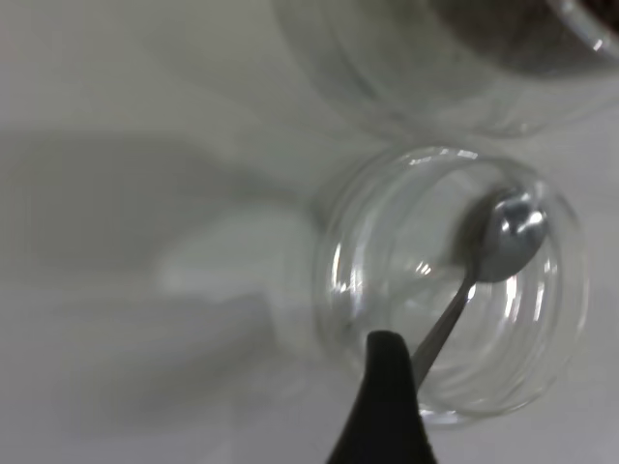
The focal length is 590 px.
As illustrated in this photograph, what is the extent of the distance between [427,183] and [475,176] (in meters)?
0.02

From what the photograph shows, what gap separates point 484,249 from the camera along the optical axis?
19.9cm

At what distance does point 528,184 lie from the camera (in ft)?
0.69

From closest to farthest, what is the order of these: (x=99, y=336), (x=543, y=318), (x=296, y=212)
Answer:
1. (x=99, y=336)
2. (x=296, y=212)
3. (x=543, y=318)

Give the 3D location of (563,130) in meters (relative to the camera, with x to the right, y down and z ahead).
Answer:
(0.089, -0.039, 0.216)

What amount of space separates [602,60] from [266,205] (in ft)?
0.47

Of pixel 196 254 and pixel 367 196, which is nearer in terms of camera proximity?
pixel 196 254

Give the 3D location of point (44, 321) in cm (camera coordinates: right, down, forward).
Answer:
(-6.8, 2.1, 15.0)

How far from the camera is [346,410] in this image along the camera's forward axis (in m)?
0.18

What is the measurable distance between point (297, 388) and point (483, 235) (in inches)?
3.14

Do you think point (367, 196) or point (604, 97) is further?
point (604, 97)

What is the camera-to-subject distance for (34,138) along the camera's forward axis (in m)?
0.15

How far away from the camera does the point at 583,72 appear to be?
0.22 meters

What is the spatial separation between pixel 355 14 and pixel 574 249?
115 mm

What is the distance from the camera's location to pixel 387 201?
188 mm

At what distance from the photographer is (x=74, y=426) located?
15.3cm

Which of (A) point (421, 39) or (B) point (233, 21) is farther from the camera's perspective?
(A) point (421, 39)

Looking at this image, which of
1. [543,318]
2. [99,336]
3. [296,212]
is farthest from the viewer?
[543,318]

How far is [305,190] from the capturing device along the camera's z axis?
0.584 ft

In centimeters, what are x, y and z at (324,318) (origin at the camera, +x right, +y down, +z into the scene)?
(0.3, 2.4, 18.0)

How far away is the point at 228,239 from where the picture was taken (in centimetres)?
16.9

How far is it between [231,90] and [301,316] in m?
0.07

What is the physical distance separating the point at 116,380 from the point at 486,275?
4.73 inches
